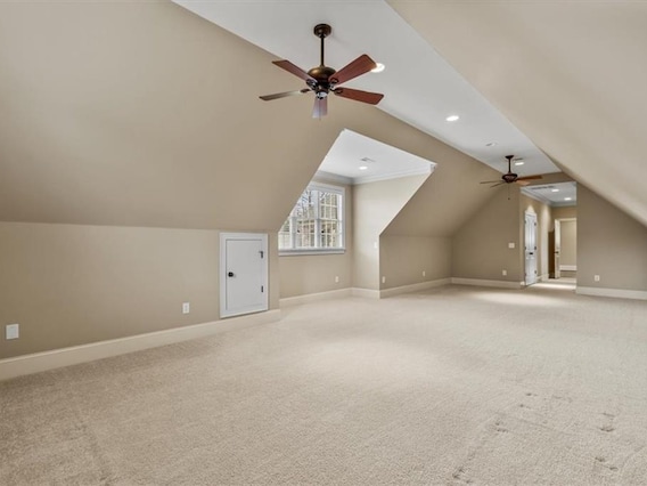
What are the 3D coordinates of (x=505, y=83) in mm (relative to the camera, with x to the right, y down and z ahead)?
(1246, -1095, 2422)

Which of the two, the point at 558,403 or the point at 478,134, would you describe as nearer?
the point at 558,403

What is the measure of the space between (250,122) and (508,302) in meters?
6.01

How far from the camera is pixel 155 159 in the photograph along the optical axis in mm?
3333

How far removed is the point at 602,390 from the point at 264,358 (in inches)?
114

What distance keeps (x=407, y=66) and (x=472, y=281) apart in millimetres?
7733

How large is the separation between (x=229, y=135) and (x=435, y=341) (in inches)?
132

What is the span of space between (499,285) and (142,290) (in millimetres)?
8582

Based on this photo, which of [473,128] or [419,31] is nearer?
[419,31]

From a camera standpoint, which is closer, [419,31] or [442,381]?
[419,31]

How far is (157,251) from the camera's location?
3.99 m

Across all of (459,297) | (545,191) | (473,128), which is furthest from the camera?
(545,191)

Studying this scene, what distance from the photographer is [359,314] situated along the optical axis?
5758mm

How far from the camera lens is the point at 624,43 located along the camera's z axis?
126cm

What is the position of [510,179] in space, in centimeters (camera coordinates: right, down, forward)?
(361, -122, 682)

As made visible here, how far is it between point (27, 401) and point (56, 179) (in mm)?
1838

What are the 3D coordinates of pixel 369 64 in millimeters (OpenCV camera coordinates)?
(306, -1198, 2318)

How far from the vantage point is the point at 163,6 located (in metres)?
2.29

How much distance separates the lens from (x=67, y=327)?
10.9 feet

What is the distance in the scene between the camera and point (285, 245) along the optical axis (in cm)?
654

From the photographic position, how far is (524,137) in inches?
216

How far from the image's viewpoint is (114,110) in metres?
2.76

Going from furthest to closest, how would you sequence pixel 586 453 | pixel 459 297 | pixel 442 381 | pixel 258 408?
pixel 459 297, pixel 442 381, pixel 258 408, pixel 586 453
